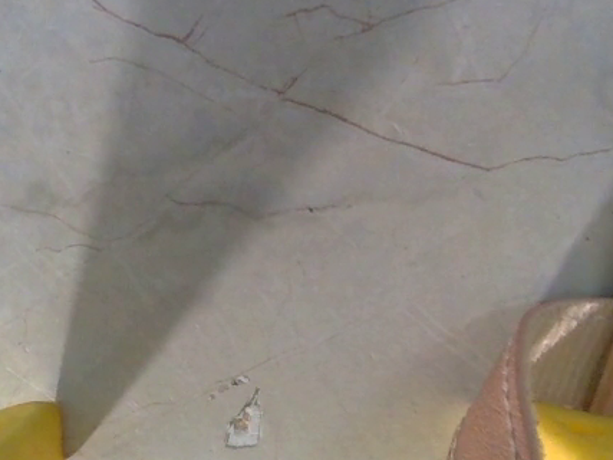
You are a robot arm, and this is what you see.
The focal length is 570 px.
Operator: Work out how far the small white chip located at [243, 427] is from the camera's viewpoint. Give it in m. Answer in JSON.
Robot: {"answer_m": 0.09}
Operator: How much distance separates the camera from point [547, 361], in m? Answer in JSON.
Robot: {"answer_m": 0.08}
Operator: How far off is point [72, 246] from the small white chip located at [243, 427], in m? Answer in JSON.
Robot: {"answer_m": 0.04}
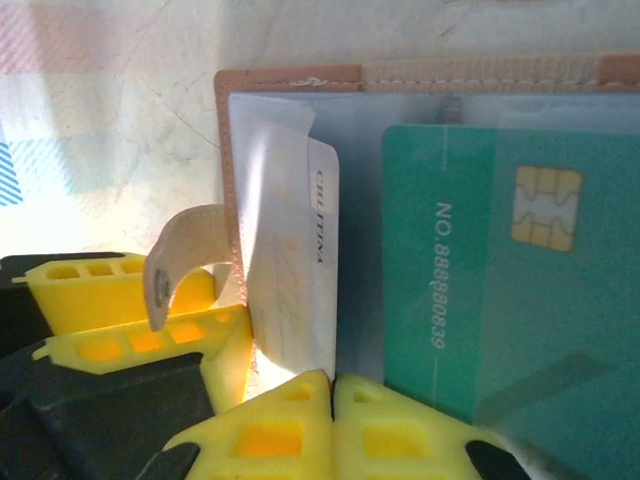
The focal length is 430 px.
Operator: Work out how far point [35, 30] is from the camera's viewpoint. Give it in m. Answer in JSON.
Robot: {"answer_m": 0.29}
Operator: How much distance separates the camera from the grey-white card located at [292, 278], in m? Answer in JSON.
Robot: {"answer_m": 0.11}
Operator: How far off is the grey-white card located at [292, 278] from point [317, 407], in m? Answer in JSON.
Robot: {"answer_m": 0.04}
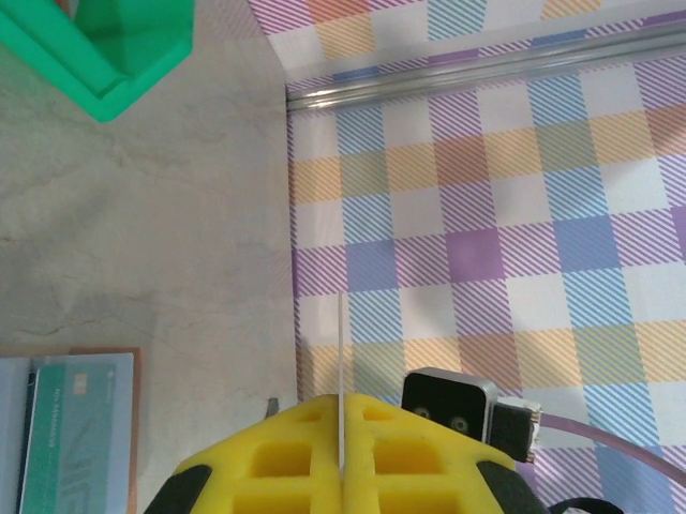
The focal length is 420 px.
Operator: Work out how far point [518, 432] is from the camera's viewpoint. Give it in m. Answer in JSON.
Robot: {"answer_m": 0.19}
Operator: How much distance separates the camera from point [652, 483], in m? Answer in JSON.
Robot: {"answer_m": 0.59}
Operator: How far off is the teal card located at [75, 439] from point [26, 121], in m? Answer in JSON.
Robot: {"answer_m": 0.17}
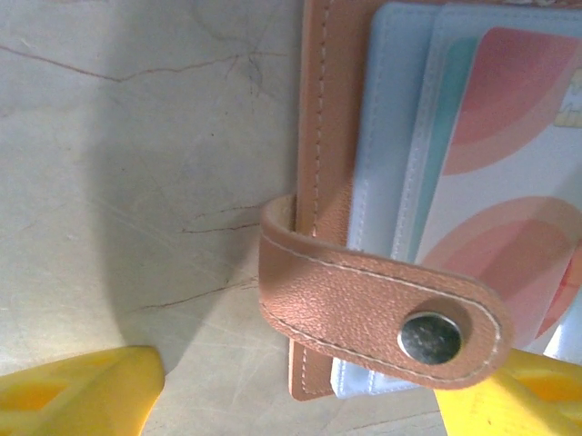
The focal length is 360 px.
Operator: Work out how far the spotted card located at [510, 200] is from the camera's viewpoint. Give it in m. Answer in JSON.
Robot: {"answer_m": 0.08}
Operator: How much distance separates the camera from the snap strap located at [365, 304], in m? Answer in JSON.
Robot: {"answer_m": 0.05}
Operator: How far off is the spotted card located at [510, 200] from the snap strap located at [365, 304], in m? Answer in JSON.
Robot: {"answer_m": 0.05}
